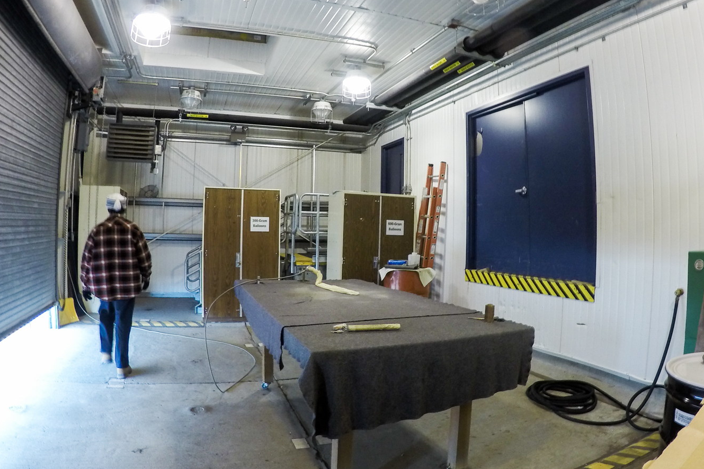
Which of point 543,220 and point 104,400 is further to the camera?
point 543,220

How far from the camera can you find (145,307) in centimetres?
711

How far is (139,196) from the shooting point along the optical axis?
25.1 ft

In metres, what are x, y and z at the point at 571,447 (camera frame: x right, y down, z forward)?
(1.41, 1.35, 2.67)

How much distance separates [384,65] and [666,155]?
3612 mm

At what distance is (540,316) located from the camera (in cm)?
443

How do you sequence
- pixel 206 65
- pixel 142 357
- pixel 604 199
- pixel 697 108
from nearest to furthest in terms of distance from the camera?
pixel 697 108 → pixel 604 199 → pixel 142 357 → pixel 206 65

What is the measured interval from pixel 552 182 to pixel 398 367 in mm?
3213

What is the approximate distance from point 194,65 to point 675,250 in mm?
5544

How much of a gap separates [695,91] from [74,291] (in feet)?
24.6

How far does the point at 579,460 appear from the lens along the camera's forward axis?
2.52 m

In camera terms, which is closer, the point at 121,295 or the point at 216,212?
the point at 121,295

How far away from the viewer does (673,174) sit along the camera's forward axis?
319cm

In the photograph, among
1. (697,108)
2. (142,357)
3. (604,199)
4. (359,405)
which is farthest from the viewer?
(142,357)

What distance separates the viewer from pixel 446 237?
5.98 m

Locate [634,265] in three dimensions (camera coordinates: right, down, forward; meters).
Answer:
(2.44, 0.26, 3.49)

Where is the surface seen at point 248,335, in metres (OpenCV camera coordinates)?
(-1.27, 1.24, 5.36)

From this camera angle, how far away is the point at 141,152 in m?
7.00

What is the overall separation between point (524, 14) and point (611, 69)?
0.94 metres

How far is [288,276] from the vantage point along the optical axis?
693cm

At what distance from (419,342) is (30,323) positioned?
4938mm

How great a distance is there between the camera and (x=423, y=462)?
8.28 ft
